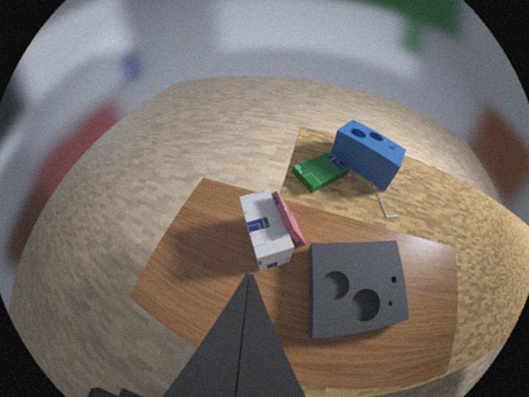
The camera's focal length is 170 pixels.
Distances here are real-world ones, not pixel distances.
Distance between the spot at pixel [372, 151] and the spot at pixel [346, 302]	11 inches
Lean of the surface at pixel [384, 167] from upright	0°
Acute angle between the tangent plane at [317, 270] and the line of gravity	89°
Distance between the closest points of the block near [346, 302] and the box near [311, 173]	4 inches
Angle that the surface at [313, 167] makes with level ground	0°
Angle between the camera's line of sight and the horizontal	53°
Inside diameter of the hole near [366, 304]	2 inches
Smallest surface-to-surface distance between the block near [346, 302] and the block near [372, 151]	5 inches
